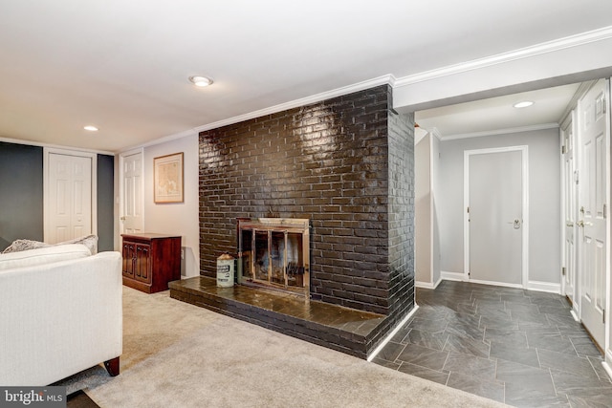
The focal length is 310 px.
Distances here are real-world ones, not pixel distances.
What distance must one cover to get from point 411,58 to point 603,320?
2381mm

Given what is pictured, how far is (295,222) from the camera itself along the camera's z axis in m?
3.14

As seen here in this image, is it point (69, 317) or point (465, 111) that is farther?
point (465, 111)

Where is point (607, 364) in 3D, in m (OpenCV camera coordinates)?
(2.05, 1.09, 2.09)

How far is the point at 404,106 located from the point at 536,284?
3223 mm

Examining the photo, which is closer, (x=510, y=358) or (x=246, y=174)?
(x=510, y=358)

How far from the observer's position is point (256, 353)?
2.35 metres

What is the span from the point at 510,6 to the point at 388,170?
1292 millimetres

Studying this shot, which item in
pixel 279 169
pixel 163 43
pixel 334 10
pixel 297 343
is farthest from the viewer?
pixel 279 169

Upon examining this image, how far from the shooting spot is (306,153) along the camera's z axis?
3.07 meters

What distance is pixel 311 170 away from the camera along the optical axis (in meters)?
3.03

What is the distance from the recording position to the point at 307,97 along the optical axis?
3.03 meters

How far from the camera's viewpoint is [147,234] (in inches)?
179

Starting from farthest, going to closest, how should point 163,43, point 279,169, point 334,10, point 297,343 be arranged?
point 279,169 > point 297,343 > point 163,43 > point 334,10

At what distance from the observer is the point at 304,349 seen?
7.89 feet

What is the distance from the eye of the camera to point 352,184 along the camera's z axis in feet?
9.07

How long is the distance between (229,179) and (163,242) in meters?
1.31

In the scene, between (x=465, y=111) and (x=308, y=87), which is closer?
(x=308, y=87)

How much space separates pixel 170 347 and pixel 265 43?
7.81ft

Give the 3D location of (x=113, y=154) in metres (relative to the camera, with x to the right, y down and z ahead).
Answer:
(-3.65, -0.94, 5.83)

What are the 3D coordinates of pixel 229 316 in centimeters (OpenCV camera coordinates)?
(-78, 114, 311)

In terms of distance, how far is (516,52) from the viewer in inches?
83.4

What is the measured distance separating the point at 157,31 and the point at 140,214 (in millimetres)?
3988
